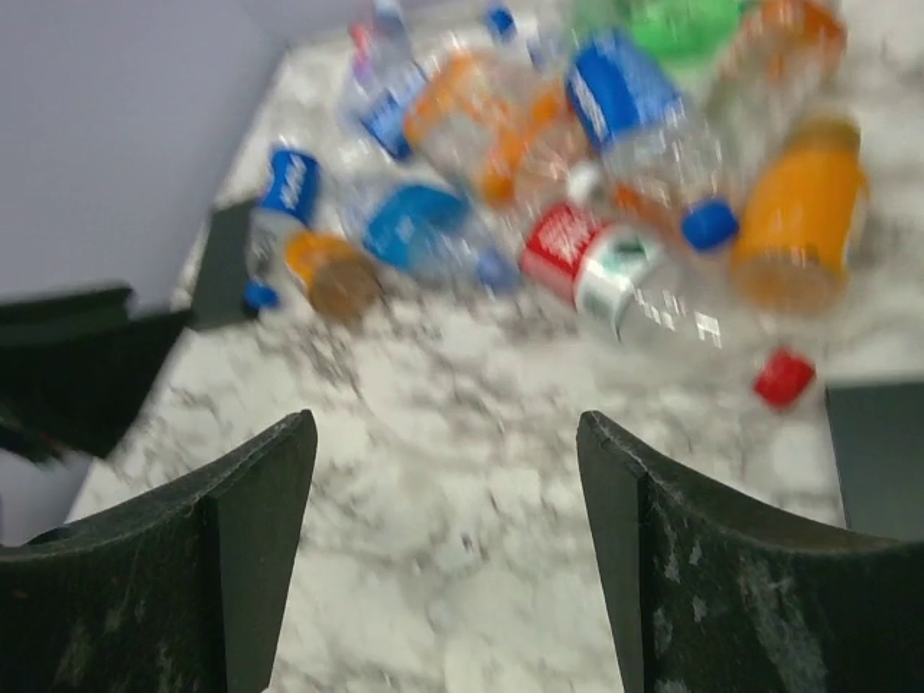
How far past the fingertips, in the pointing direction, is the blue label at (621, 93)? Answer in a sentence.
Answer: In the gripper's forward direction, the gap from the tips to the blue label at (621, 93) measures 28.5 cm.
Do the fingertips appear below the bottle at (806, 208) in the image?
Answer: Yes.
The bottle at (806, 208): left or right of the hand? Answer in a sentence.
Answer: The lateral correction needed for the bottle at (806, 208) is to the right.
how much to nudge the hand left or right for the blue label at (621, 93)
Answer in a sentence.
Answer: The lateral move that lines the hand up with the blue label at (621, 93) is 10.9 cm to the right.
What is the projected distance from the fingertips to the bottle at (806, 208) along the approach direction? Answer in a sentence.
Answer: Projected onto the approach axis, the distance from the fingertips to the bottle at (806, 208) comes to 17.5 cm.
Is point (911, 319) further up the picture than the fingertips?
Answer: Yes.
